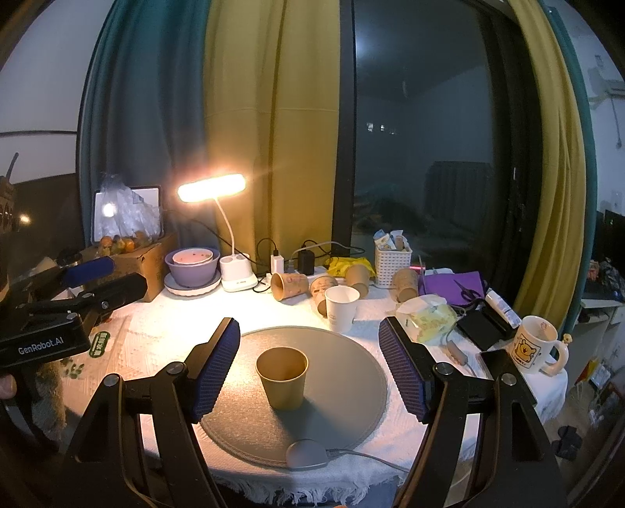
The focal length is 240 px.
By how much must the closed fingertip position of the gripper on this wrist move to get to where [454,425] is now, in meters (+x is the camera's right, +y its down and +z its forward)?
(0.039, 0.011, -0.084)

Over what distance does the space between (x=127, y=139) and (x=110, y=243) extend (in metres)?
0.340

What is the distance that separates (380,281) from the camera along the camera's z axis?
2.185 feet

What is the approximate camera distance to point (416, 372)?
0.239 ft

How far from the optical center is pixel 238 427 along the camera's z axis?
25.6cm

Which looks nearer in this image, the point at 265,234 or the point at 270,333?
the point at 270,333

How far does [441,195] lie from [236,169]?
30.09 inches

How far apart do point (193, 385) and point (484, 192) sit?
4.118 ft

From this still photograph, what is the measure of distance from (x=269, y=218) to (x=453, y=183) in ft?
2.471

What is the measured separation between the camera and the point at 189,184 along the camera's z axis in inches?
18.21

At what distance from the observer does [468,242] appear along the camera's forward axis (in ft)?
3.147

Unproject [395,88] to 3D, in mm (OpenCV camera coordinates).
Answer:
(309, -596, 667)

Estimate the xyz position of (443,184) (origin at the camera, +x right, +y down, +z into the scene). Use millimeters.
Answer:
(538, -285, 828)

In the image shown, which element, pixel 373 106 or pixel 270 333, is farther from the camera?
pixel 373 106

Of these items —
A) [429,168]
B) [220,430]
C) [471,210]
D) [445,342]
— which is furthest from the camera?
[471,210]

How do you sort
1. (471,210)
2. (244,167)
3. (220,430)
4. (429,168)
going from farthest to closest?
(471,210), (429,168), (244,167), (220,430)

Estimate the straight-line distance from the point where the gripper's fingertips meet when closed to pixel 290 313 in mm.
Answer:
439

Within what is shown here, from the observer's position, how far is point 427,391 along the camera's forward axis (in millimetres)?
65

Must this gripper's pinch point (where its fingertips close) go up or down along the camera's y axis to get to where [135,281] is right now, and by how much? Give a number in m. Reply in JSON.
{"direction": "up", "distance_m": 0.020}

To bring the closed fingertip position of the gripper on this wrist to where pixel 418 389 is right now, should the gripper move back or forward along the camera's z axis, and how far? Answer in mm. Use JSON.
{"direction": "back", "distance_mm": 62}

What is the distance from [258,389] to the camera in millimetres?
328

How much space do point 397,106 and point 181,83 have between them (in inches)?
27.89

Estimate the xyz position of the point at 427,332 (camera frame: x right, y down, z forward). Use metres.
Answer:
(0.237, 0.153, 0.423)

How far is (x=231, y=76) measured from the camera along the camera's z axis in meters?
0.471

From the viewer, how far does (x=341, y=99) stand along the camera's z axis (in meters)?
0.615

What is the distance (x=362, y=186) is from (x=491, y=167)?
2.471 feet

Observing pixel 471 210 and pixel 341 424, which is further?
pixel 471 210
